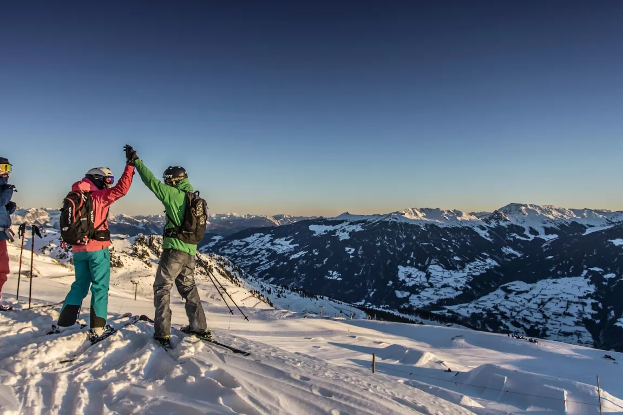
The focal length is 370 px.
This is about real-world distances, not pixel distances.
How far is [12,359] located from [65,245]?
2105 millimetres

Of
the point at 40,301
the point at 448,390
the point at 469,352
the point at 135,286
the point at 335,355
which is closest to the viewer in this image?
the point at 448,390

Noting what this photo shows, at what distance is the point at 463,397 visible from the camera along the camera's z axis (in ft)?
35.5

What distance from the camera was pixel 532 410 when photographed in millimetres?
29075

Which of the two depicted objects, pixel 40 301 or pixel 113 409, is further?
pixel 40 301

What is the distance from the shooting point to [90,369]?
5.14 m

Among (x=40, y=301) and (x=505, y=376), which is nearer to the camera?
(x=40, y=301)

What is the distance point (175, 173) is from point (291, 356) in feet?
16.1

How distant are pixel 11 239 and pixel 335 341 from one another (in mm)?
34269

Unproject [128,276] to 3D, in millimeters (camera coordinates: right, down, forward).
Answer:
(-25849, 9741, 50163)

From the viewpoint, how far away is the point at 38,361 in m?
4.98

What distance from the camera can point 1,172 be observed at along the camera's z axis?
678 centimetres

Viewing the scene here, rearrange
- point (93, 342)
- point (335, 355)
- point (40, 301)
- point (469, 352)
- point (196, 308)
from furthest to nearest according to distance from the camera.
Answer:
point (469, 352) > point (335, 355) > point (40, 301) > point (196, 308) > point (93, 342)

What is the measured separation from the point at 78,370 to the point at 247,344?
4.04 m

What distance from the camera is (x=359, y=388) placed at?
21.1ft

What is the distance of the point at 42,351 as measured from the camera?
17.1 feet

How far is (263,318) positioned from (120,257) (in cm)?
3235

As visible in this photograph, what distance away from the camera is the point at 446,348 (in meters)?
50.7

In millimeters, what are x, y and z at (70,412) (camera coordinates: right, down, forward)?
(-2673, 2264, 3899)

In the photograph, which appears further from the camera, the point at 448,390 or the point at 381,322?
the point at 381,322

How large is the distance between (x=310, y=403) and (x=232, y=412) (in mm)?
1409

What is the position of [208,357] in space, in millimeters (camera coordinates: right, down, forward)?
(-1733, 2496, 6041)

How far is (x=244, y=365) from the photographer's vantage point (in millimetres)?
6226
